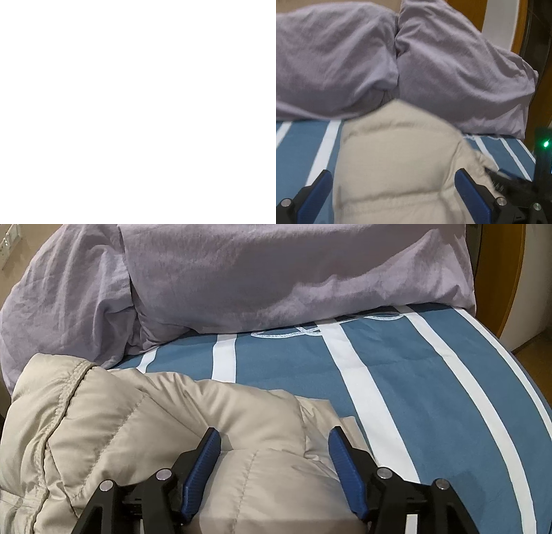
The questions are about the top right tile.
- farther item, the point at (301, 64) vs the point at (458, 117): point at (458, 117)
- spatial distance the point at (458, 117) to the point at (505, 72) (mm): 249
- Euclidean the point at (301, 64)–the point at (380, 55) (mm): 189
